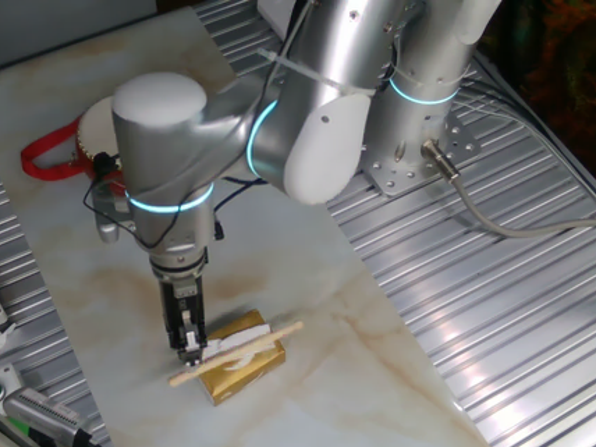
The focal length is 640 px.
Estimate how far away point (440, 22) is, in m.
0.94
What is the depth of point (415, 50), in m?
1.00
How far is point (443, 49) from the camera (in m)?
0.98
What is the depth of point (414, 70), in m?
1.03
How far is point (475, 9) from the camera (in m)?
0.89
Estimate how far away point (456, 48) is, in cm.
97.4
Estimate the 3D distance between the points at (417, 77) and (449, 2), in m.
0.16
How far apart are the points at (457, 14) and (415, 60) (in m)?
0.12
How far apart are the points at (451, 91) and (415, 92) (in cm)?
6.8
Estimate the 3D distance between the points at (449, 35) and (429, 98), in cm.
13.6
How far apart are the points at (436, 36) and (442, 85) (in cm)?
10.4
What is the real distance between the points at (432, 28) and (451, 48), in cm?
4.4
